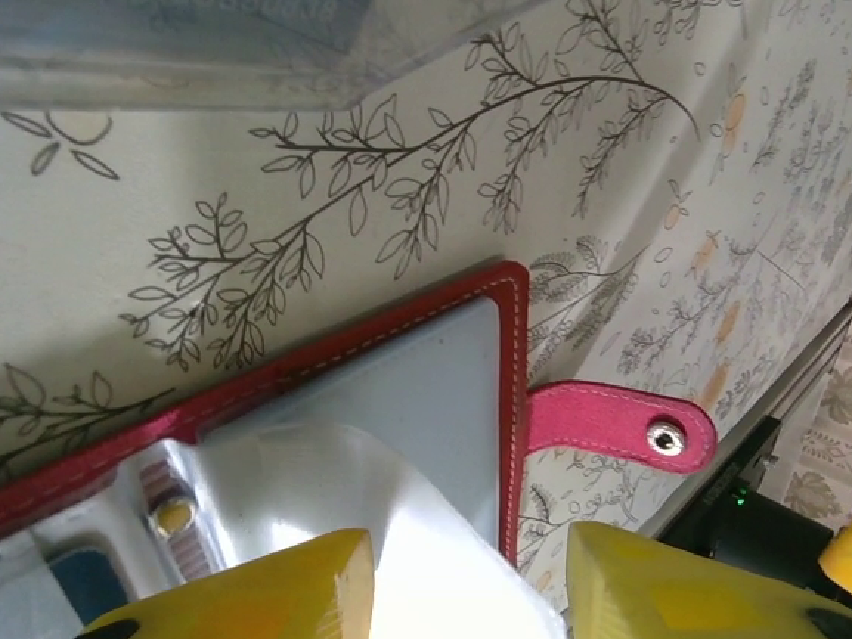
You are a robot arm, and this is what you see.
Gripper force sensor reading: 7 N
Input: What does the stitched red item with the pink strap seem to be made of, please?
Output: Leather or imitation leather
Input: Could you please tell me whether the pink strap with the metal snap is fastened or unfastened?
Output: Unfastened
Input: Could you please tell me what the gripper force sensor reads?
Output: 7 N
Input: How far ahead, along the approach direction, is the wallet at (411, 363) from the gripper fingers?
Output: Around 2.1 centimeters.
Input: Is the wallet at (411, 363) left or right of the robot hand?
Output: Left.
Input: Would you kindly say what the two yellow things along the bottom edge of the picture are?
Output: They are the fingers of the gripper.
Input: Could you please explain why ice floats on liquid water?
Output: Ice floats because it is less dense than liquid water.
